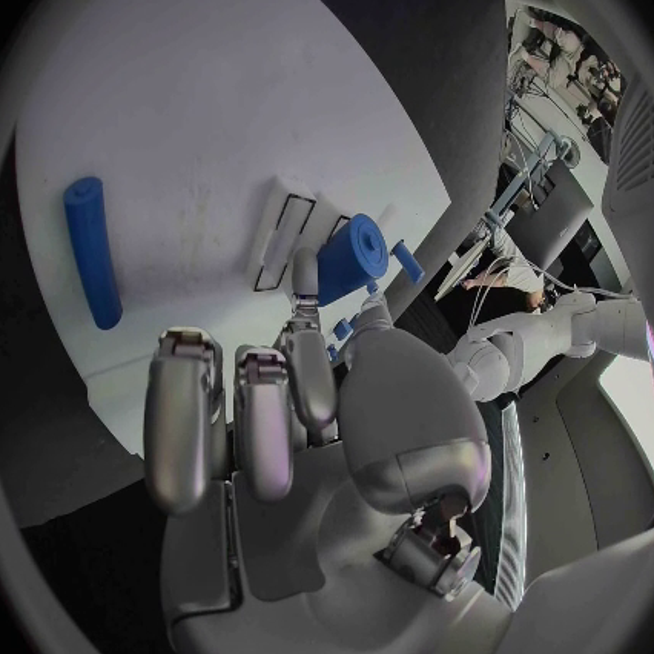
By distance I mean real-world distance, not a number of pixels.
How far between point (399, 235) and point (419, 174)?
0.066 metres

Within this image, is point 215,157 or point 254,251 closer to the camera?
point 215,157

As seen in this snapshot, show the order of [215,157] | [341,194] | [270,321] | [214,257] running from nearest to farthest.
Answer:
[215,157] → [214,257] → [341,194] → [270,321]

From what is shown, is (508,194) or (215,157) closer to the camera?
(215,157)

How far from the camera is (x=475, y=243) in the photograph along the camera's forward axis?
131.2 cm

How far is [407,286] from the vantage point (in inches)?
18.63

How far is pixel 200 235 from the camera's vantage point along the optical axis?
8.6cm

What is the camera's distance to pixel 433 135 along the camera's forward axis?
0.136 m

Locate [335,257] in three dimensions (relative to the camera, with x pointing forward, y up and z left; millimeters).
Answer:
(113, 31, -5)

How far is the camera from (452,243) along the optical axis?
1.522ft

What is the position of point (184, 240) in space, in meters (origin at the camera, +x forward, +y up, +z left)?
(0.081, 0.032, 0.067)

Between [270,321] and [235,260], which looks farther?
[270,321]

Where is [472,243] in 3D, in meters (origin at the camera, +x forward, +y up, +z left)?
(1.351, 0.538, -1.155)

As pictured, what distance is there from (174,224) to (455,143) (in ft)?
0.826

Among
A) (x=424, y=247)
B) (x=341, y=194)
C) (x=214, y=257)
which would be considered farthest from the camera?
(x=424, y=247)

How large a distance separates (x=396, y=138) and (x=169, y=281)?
0.158 meters

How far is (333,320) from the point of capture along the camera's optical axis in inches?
10.68

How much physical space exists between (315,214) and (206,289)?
0.073 m

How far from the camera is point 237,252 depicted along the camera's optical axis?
0.108 metres

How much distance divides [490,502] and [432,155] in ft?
7.649

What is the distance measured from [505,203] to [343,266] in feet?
4.581

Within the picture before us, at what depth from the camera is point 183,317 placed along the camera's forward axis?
111 mm

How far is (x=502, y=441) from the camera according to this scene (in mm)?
1999
